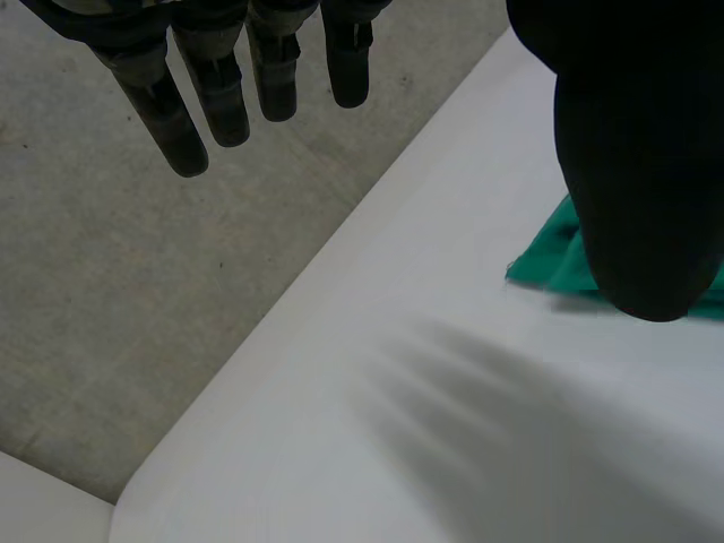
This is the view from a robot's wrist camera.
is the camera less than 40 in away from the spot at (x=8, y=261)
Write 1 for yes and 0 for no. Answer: 1
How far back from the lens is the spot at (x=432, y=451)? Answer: 257 mm
